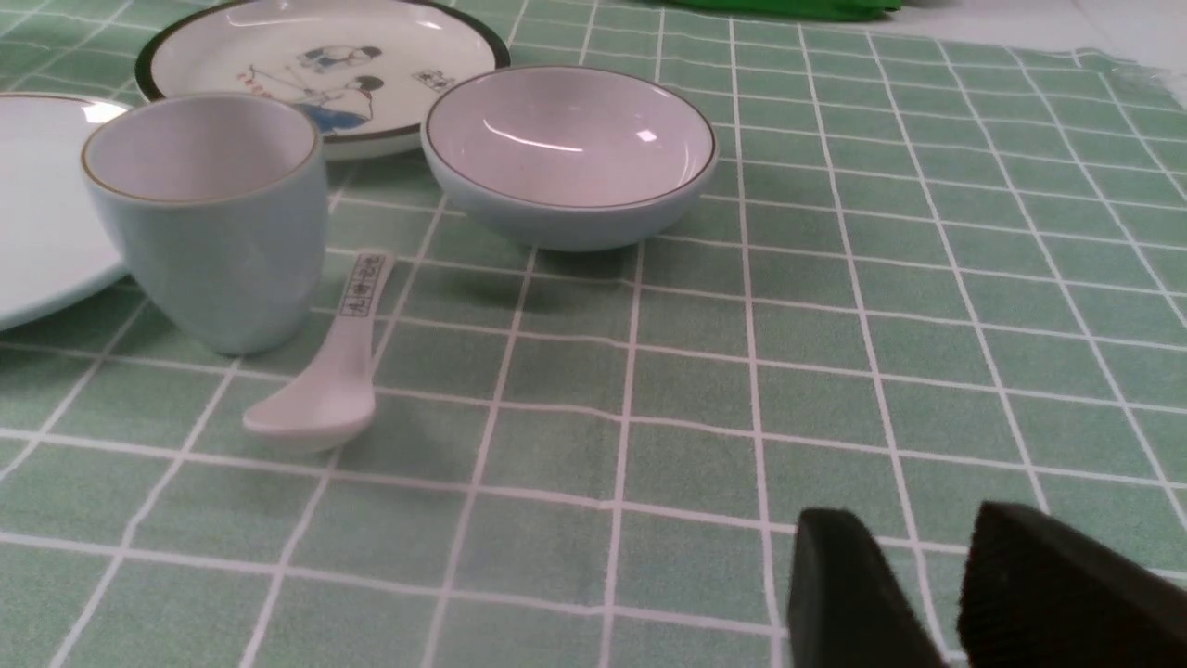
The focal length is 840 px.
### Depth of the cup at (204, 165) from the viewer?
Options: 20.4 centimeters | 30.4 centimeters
30.4 centimeters

